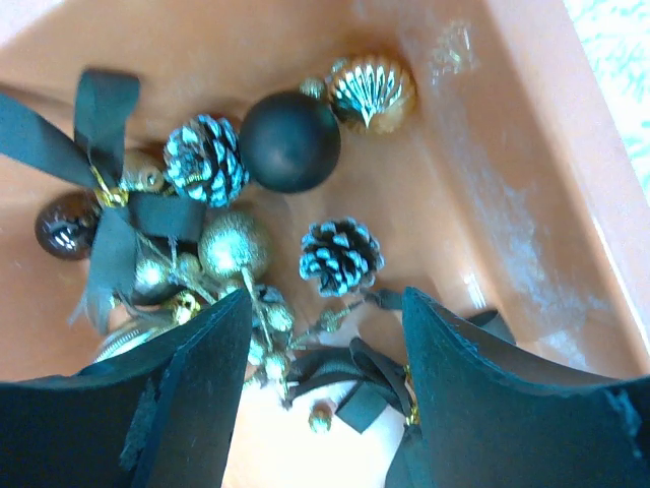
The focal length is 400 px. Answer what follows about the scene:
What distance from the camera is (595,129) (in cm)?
10.0

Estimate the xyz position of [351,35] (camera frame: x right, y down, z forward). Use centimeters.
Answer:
(1.1, -9.8, 18.2)

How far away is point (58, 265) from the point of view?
9.51 inches

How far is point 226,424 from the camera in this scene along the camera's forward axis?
4.46 inches

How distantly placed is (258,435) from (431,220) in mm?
170

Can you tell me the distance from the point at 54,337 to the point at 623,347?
264 mm

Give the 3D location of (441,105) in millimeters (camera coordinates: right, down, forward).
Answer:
(47, -60, 167)

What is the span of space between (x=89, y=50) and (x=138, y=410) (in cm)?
13.3

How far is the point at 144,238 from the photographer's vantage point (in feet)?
0.605

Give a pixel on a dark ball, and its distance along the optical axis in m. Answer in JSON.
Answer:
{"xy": [289, 142], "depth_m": 0.171}

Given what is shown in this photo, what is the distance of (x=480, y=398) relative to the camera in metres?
0.073

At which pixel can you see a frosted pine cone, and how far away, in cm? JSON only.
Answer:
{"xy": [340, 251], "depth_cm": 18.5}

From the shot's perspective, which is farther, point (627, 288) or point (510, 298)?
point (510, 298)

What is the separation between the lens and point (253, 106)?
180mm

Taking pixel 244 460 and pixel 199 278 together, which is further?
pixel 244 460

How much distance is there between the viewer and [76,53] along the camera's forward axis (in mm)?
138

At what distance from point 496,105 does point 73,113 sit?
16.2cm

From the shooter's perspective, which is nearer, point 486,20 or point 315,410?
point 486,20

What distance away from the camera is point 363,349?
22.0cm

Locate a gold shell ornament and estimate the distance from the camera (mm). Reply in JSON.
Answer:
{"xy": [371, 92], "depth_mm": 174}
